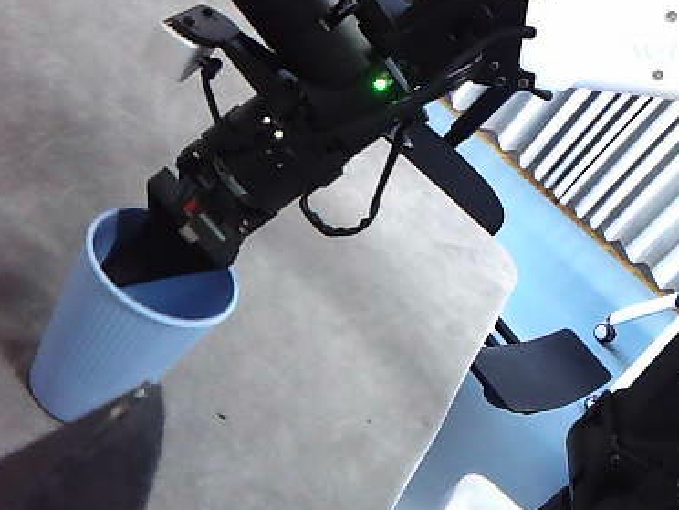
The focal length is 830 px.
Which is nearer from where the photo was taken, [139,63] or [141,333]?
[141,333]

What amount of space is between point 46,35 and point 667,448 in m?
0.592

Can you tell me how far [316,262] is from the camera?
728 millimetres

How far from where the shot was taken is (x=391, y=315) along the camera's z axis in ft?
2.406

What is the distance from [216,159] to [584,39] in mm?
196

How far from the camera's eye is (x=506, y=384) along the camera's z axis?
4.575 feet

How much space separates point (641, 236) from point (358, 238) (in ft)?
10.017

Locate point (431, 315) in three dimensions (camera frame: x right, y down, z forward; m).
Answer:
(0.086, 0.057, 0.771)

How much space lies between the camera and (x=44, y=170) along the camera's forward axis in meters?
0.615

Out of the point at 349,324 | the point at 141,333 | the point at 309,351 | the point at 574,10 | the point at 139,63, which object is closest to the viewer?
the point at 574,10

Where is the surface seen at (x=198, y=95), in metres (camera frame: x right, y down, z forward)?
(-0.133, -0.151, 0.806)

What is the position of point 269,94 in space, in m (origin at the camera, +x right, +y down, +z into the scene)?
(-0.035, -0.081, 0.424)

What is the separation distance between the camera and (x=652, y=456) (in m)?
0.531

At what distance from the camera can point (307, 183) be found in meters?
0.446

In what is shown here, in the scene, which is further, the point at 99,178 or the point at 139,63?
the point at 139,63

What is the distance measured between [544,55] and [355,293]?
1.201 feet

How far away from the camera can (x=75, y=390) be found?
0.465 meters

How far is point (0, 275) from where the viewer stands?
0.530 m

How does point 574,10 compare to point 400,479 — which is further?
point 400,479

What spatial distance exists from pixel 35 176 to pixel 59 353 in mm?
193

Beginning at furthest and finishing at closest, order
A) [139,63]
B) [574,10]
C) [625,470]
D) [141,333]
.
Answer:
[139,63] → [625,470] → [141,333] → [574,10]

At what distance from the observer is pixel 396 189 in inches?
35.94

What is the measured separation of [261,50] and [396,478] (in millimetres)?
323
